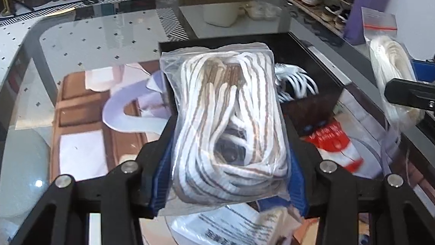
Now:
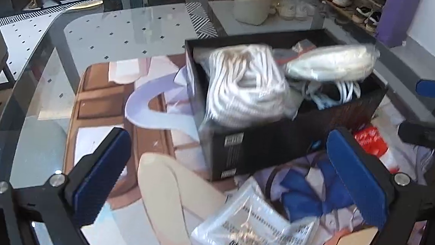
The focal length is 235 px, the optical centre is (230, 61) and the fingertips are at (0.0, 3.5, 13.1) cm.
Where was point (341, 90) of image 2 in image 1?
[295, 86]
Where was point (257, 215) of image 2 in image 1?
[228, 206]
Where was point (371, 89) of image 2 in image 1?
[328, 87]
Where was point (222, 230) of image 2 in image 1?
[198, 221]
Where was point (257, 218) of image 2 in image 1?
[228, 209]
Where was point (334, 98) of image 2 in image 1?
[291, 94]
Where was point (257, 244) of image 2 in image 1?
[231, 232]
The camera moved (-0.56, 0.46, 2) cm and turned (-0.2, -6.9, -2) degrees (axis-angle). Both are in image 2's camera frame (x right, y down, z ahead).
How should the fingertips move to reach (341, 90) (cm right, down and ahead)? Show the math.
Match in image 1: (295, 86)
Lens distortion: too large to triangulate
Depth by eye ≈ 18.5 cm
Right of the camera ≈ 9.6 cm
Down from the camera ≈ 2.5 cm
Offset = (right, down, depth) − fingertips = (9.6, 2.5, 18.5) − (0.0, 3.5, 13.1) = (9.6, -1.0, 5.4) cm
Would closing now pinch that exact spot? no
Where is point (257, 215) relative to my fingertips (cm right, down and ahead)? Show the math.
Match in image 1: (228, 206)
Lens distortion: too large to triangulate
Depth by eye ≈ 15.0 cm
Right of the camera ≈ 2.1 cm
Down from the camera ≈ 11.8 cm
Offset = (right, down, depth) − fingertips = (2.1, 11.8, 15.0) − (0.0, 3.5, 13.1) = (2.1, 8.3, 1.9) cm
Would closing now pinch that exact spot? no
